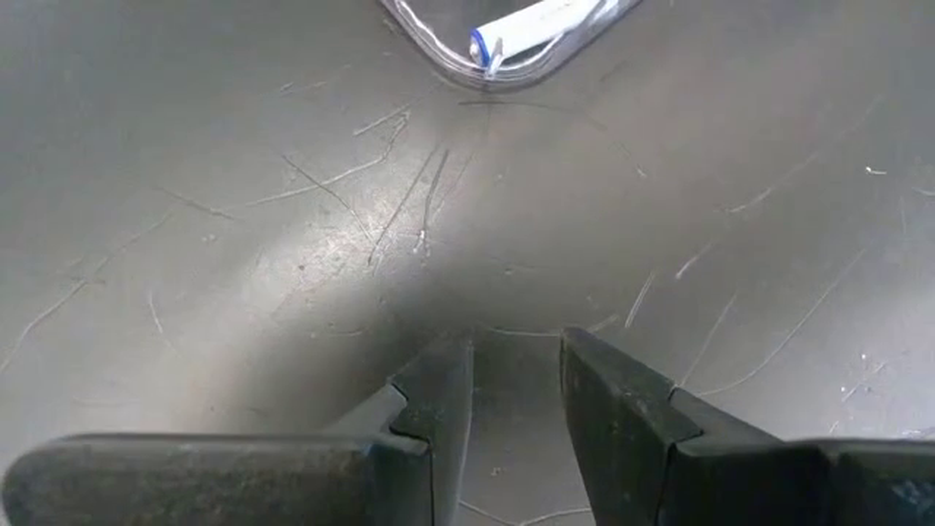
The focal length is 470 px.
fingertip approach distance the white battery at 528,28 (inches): 2.2
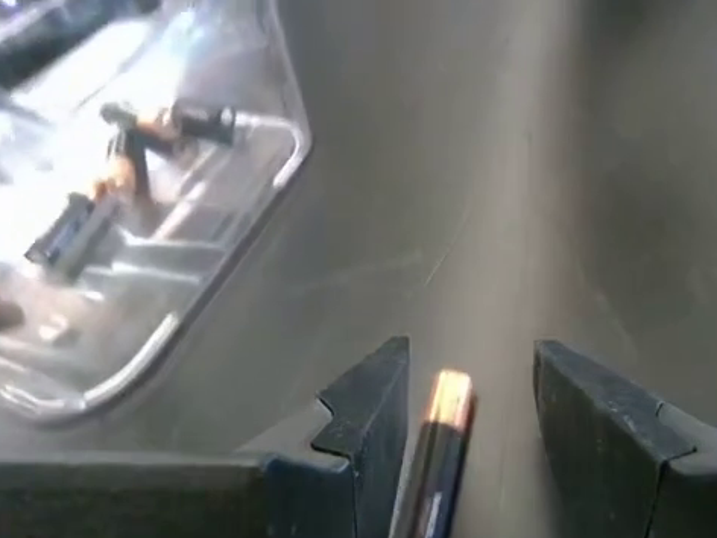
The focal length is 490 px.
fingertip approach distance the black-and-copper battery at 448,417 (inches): 0.3
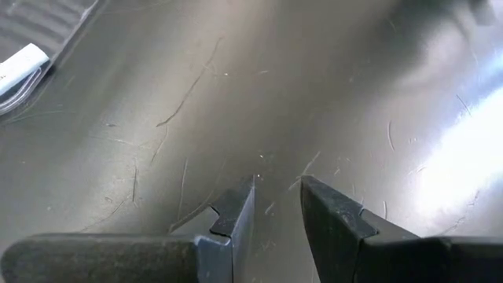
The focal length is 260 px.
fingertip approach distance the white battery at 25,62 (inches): 1.9
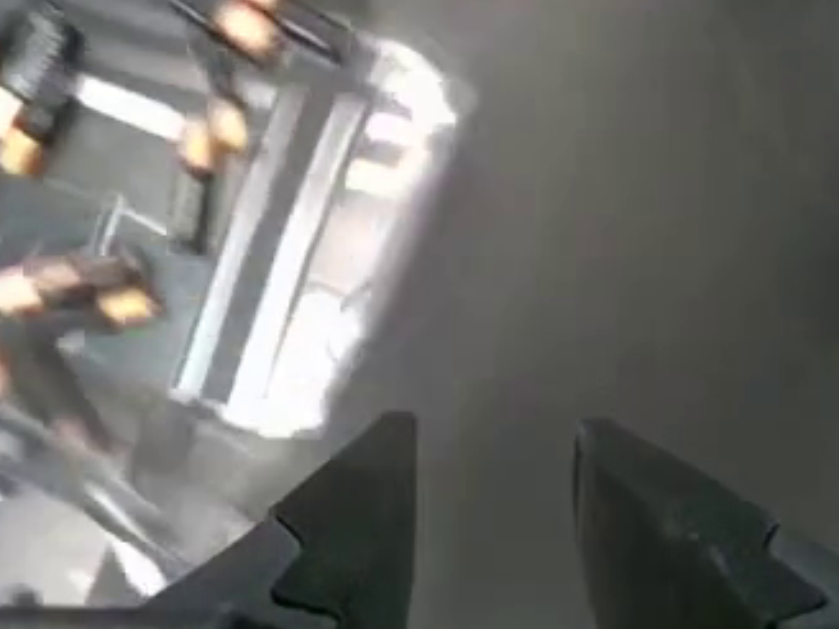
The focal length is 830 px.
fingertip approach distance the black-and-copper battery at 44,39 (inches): 8.5
